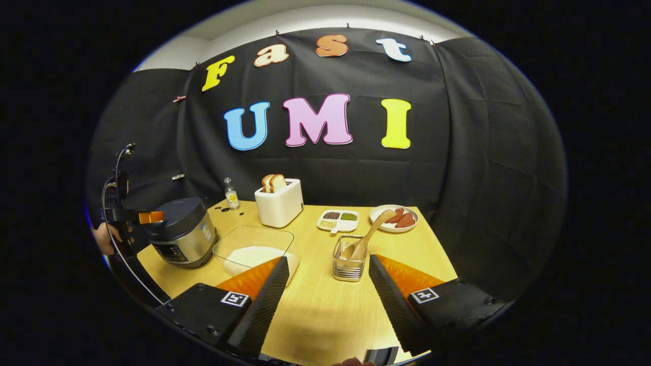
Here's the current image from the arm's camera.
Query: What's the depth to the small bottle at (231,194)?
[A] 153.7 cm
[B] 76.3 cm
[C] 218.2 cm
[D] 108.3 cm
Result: [B] 76.3 cm
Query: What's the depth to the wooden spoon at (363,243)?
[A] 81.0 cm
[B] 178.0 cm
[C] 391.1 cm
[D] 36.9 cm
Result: [D] 36.9 cm
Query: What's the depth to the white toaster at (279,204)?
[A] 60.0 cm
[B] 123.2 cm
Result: [A] 60.0 cm
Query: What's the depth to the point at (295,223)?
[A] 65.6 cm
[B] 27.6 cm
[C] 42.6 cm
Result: [A] 65.6 cm
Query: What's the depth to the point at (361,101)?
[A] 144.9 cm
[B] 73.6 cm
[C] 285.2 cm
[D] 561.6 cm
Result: [B] 73.6 cm
